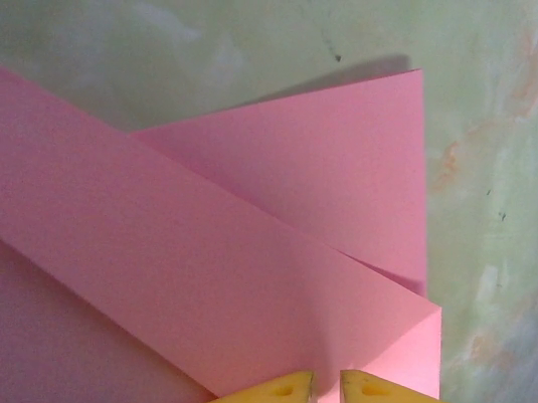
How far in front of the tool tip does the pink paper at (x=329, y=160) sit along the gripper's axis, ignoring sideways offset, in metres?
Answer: 0.01 m
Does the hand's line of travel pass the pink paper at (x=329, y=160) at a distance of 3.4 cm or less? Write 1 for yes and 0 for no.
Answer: 0
